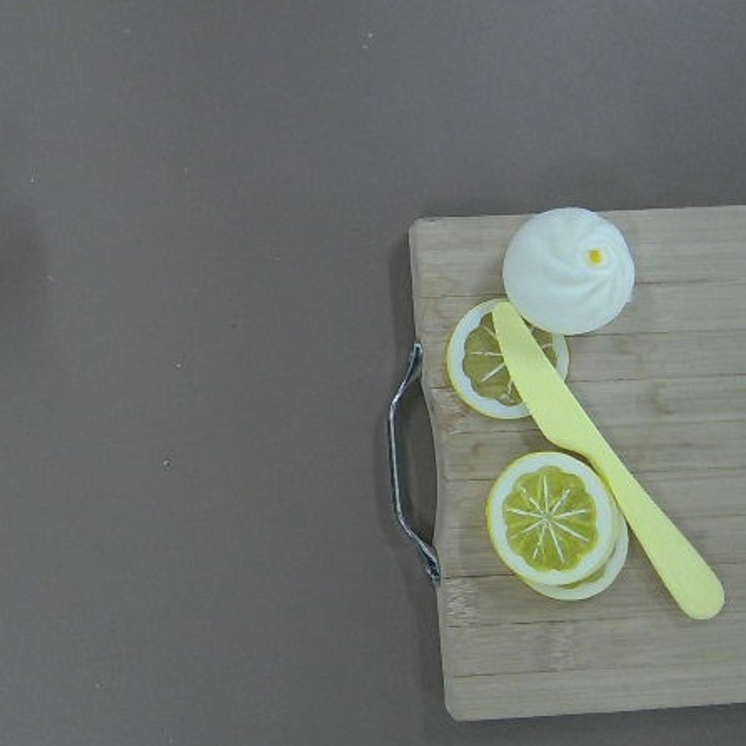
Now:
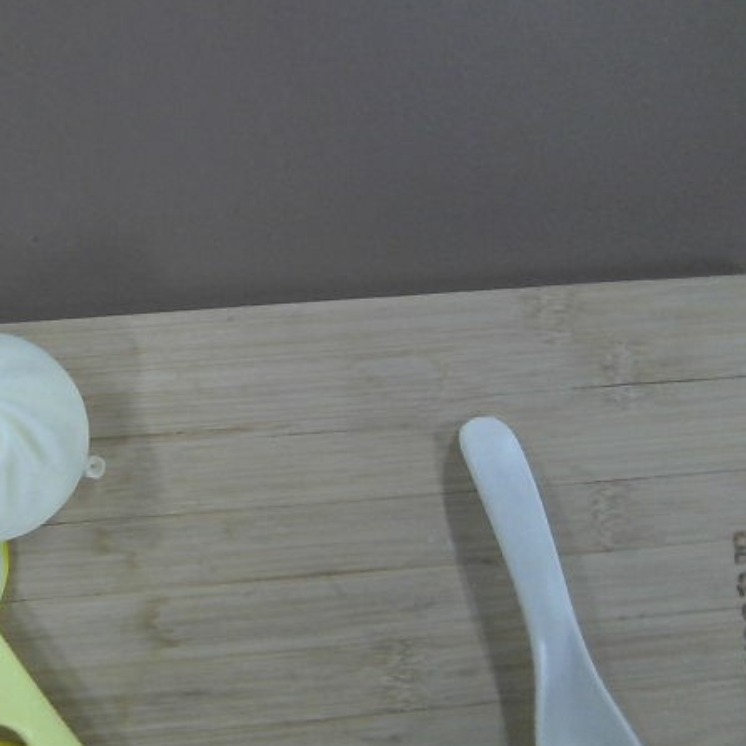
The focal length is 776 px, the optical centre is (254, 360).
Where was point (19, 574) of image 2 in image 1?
[572, 365]
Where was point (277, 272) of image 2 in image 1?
[708, 191]
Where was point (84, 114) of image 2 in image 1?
[582, 92]
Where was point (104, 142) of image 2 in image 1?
[595, 110]
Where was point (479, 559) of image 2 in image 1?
out of view
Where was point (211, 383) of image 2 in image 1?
[683, 251]
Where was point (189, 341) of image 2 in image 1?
[669, 226]
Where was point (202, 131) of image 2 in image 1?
[655, 103]
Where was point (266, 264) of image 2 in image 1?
[700, 185]
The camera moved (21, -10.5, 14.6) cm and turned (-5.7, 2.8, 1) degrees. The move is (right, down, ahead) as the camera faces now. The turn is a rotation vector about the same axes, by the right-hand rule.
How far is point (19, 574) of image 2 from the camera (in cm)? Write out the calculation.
In image 1: (572, 365)
Lens distortion: small
Corrected for the turn = (572, 365) rotated by (5.7, -2.8, -1) degrees = (529, 283)
Shift in x = 529 - 19 = 510 px
Pixels from centre = 529 - 254 = 275 px
Depth = (focal length × move right - pixels from centre × move ahead) / shift = (776 × 21 - 275 × 14.6) / 510 = (16296 - 4015) / 510 = 12281 / 510 = 24.1 cm
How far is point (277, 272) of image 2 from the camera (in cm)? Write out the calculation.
In image 1: (708, 191)
Lens distortion: small
Corrected for the turn = (708, 191) rotated by (5.7, -2.8, -1) degrees = (666, 106)
Shift in x = 666 - 277 = 389 px
Pixels from centre = 666 - 254 = 412 px
Depth = (focal length × move right - pixels from centre × move ahead) / shift = (776 × 21 - 412 × 14.6) / 389 = (16296 - 6015.2) / 389 = 10280.8 / 389 = 26.4 cm
